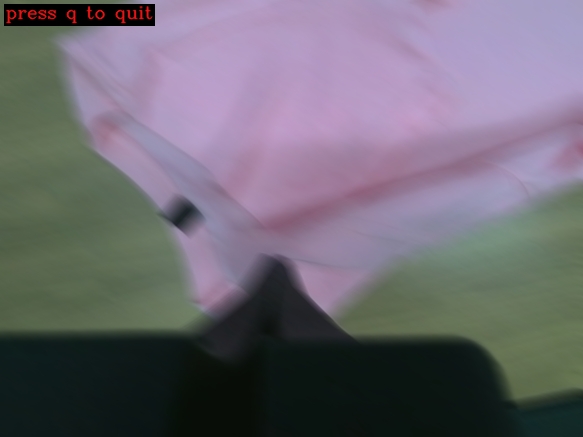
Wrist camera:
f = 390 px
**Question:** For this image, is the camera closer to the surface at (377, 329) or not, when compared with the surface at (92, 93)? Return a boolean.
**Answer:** False

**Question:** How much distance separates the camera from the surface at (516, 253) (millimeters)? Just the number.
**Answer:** 303

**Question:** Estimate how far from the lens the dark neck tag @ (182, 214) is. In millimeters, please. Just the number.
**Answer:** 285

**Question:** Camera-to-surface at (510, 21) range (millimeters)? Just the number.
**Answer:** 270

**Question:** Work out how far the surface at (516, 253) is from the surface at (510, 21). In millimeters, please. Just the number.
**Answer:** 171

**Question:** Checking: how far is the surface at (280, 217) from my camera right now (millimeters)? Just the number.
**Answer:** 290

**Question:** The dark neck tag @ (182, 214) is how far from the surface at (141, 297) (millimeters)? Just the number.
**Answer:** 78

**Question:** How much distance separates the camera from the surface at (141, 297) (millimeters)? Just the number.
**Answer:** 305

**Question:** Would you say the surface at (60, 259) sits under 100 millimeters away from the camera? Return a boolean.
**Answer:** False

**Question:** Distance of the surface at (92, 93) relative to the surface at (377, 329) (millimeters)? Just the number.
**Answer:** 275

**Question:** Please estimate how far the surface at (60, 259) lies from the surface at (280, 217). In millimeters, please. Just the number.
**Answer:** 174

